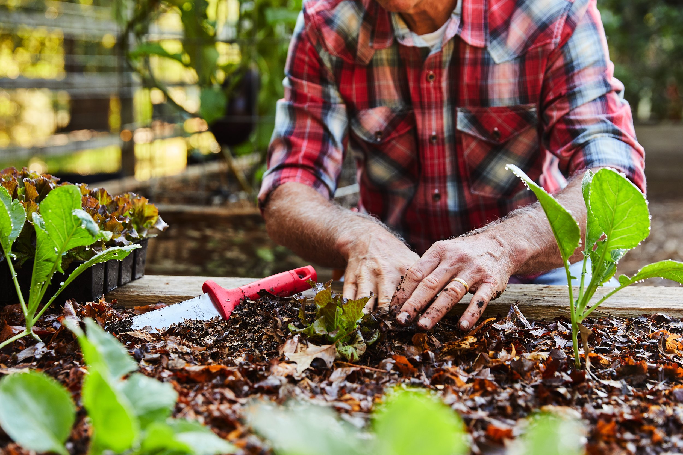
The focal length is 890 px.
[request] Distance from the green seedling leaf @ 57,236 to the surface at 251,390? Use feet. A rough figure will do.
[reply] 1 ft
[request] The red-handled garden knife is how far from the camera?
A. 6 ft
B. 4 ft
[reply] B. 4 ft
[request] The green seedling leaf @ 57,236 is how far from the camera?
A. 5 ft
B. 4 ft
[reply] B. 4 ft
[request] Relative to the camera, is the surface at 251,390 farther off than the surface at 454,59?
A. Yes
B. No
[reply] B. No
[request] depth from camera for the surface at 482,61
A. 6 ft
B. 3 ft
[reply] A. 6 ft
